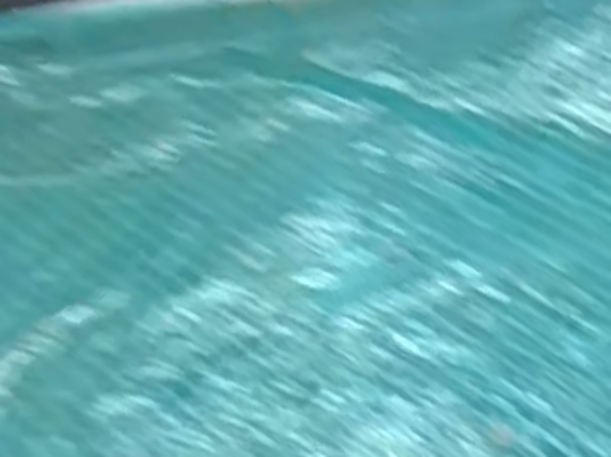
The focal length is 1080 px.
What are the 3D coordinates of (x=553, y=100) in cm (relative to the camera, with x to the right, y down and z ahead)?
(14.7, -7.6, 63.9)

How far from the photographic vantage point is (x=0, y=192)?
64.4cm

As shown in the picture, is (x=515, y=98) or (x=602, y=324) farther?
(x=515, y=98)

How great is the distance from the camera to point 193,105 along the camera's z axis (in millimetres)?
656

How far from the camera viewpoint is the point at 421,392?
533 millimetres

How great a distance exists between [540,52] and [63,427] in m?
0.35

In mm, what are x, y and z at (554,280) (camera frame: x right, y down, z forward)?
(131, 27, 561)

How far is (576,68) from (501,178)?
0.298 feet

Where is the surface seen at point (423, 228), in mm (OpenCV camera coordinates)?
(64, 0, 585)

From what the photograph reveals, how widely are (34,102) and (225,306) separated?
0.621ft

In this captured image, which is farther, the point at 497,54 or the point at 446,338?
the point at 497,54

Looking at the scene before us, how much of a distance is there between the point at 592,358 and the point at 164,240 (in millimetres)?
238

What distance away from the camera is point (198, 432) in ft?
1.80

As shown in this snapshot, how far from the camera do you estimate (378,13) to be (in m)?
0.66

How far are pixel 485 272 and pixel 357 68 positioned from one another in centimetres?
16.0

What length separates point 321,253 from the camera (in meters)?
0.59

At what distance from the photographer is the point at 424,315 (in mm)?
559

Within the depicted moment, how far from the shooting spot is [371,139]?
24.50 inches

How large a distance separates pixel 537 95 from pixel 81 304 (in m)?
0.29

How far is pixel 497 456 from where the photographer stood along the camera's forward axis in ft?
1.65

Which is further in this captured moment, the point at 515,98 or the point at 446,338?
the point at 515,98
